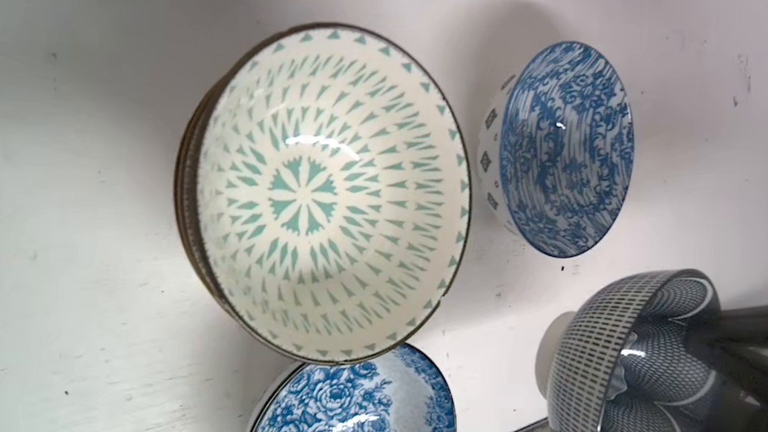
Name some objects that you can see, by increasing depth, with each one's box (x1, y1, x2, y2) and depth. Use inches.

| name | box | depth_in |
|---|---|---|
| green patterned bowl | [175, 24, 470, 364] | 9.2 |
| blue white bowl | [475, 42, 634, 258] | 13.8 |

